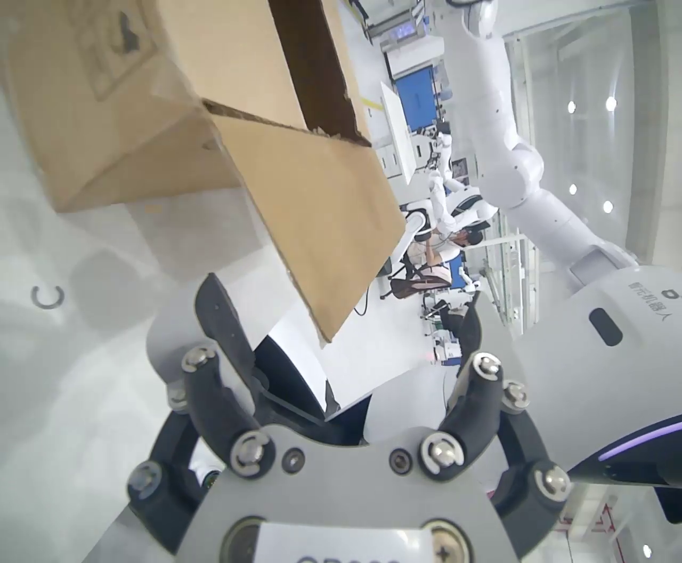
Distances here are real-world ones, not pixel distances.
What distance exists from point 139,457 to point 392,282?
281.9cm

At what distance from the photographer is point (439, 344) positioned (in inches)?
201.70

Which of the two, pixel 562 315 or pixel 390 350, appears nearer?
pixel 562 315

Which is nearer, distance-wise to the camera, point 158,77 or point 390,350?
point 158,77

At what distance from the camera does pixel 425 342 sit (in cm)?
445.1

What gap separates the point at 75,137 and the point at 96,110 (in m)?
0.025

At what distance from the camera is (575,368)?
0.324m

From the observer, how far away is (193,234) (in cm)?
26.2

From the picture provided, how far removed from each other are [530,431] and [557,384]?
1.185 ft

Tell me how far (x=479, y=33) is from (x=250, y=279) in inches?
18.74

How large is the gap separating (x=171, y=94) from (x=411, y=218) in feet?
6.772

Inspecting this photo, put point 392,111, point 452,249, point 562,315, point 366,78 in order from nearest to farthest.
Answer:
point 562,315, point 392,111, point 452,249, point 366,78

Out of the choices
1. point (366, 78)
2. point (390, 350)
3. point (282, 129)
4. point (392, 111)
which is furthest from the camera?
point (366, 78)

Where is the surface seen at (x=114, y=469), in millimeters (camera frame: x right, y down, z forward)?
(-176, 142, 176)

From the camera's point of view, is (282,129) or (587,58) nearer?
(282,129)

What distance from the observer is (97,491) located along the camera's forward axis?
0.537ft

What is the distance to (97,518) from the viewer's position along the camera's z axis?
15.9cm

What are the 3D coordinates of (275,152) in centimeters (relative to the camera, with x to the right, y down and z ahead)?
(-4.1, -7.3, 14.2)

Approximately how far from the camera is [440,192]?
176.1cm

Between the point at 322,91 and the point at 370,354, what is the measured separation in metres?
2.369

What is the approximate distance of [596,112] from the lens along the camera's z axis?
425.6 cm

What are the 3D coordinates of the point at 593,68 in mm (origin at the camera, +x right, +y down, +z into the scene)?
(4352, -3775, 3916)

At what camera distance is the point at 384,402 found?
53.9cm
